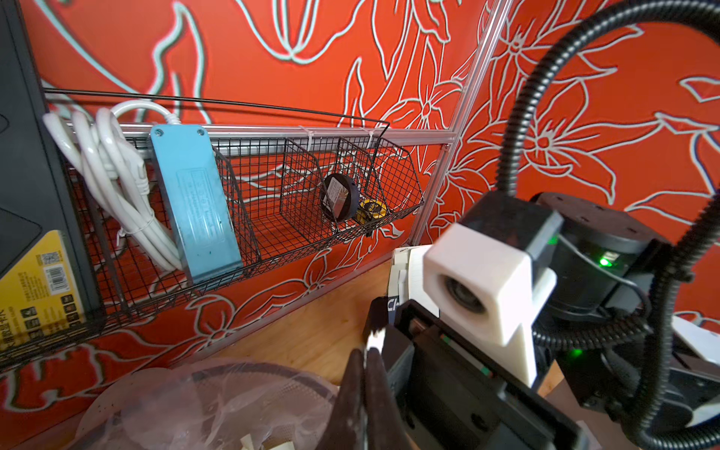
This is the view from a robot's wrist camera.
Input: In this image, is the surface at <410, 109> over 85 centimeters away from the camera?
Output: no
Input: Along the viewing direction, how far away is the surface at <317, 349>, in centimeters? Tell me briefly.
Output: The distance between the lens and the surface at <317, 349> is 54 centimeters.
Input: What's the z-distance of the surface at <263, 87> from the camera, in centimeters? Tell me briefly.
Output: The distance from the camera to the surface at <263, 87> is 35 centimeters.
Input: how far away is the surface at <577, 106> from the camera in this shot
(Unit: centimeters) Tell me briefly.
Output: The distance from the camera to the surface at <577, 106> is 61 centimeters.
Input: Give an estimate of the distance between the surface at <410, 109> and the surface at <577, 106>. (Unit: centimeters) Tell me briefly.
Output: Taking depth into account, the surface at <410, 109> and the surface at <577, 106> are 40 centimeters apart.
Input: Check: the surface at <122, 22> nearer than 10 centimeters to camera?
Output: no
